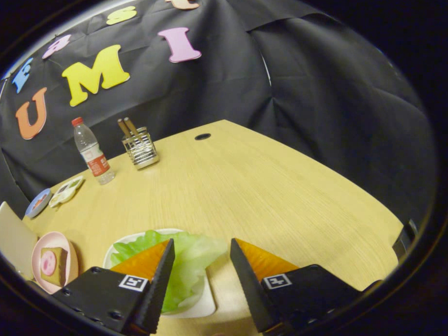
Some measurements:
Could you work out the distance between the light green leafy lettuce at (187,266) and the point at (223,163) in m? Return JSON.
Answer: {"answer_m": 0.247}
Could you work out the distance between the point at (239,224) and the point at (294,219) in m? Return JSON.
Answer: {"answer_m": 0.071}
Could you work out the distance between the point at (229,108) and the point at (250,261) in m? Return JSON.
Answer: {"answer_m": 0.817}
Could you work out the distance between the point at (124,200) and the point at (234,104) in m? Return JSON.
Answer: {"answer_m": 0.735}
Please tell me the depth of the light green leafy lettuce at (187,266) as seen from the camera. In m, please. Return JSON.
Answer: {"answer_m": 0.123}
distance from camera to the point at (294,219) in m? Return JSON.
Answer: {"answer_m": 0.168}
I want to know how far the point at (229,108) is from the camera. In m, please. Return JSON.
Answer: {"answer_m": 0.781}
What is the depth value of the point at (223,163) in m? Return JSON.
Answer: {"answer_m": 0.335}
